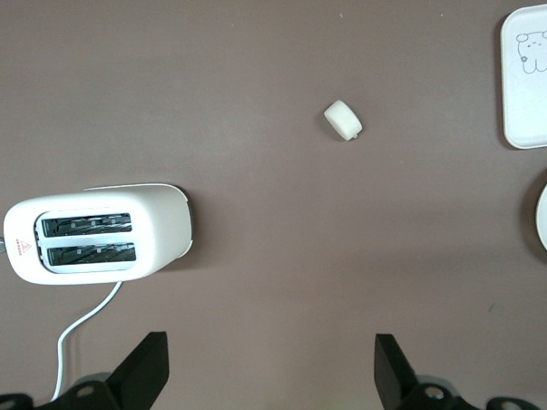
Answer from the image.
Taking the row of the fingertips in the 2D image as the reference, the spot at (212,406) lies below it.
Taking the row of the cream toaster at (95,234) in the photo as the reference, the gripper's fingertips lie below it.
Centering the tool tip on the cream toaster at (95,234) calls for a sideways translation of 11 inches left.
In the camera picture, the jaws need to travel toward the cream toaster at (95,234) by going up.
